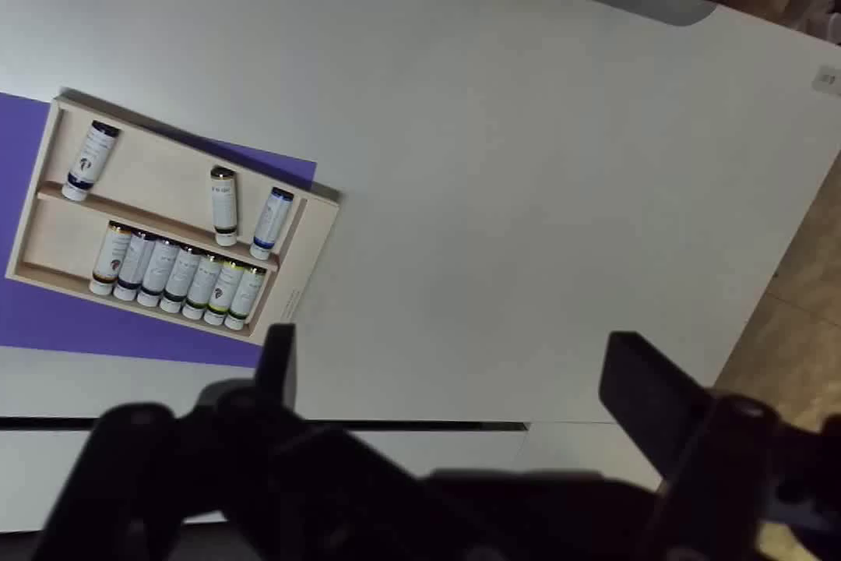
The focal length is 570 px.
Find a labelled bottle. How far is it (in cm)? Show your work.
Pixel: (102, 135)
Opposite edges: (72, 200), (106, 125)
Span in pixels = √((106 - 72)² + (200 - 125)²) = 82 px
True span ≈ 7.9 cm
Distance from the camera = focal length · true span / span in pixels = 570 · 7.9 / 82 = 54.9 cm
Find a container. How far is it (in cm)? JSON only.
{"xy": [115, 242], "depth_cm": 56.8}
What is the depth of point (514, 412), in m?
0.87
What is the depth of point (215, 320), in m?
0.63
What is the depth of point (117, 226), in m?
0.57
